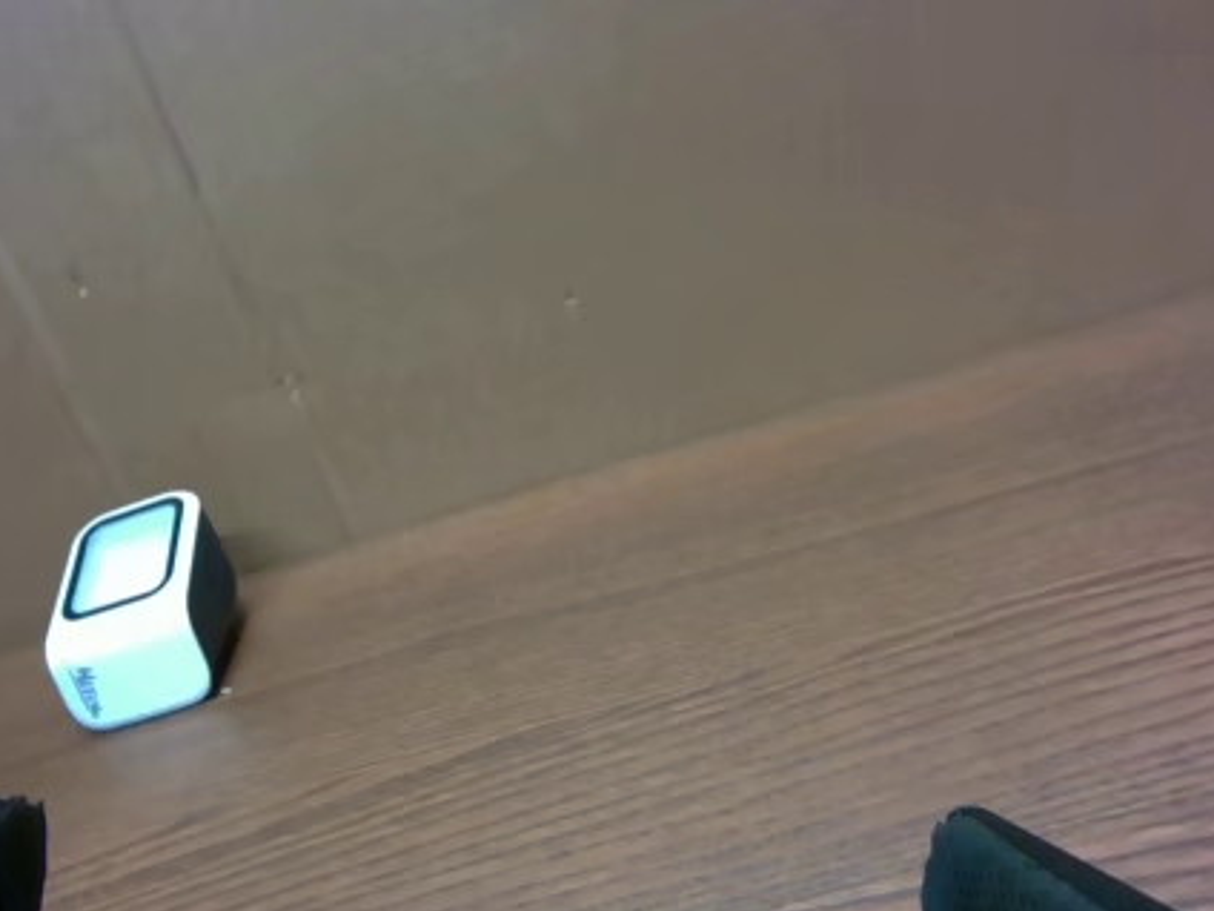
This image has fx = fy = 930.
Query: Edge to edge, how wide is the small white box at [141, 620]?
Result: The width of the small white box at [141, 620] is 112 mm.
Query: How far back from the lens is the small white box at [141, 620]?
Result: In camera coordinates, the small white box at [141, 620] has a depth of 511 mm.
